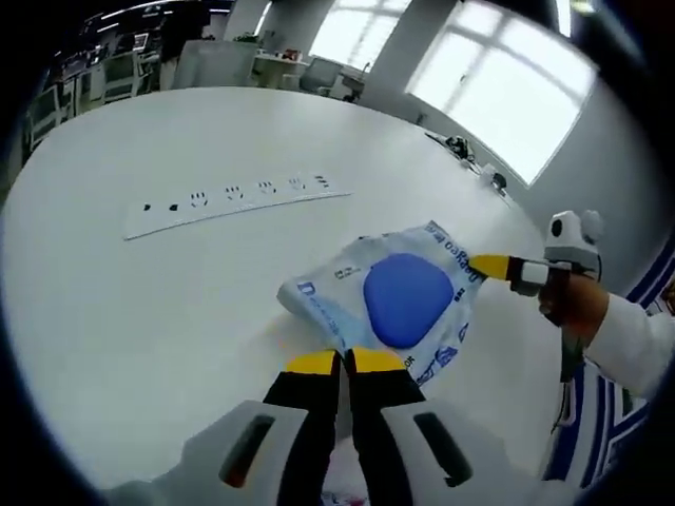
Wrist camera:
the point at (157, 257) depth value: 14.0 centimeters
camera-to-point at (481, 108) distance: 154.7 centimeters
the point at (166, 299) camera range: 12.5 centimeters
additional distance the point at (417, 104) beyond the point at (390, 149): 145.8 centimeters
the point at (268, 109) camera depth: 43.6 centimeters
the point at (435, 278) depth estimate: 18.0 centimeters
